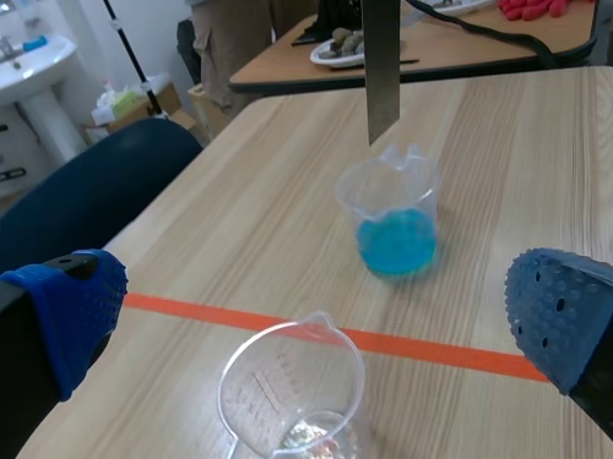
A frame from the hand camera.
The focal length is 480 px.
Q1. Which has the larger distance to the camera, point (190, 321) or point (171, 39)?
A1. point (171, 39)

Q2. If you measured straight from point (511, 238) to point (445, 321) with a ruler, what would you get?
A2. around 12.0 cm

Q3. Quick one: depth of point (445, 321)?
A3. around 41.0 cm

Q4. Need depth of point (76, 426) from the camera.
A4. around 41.2 cm

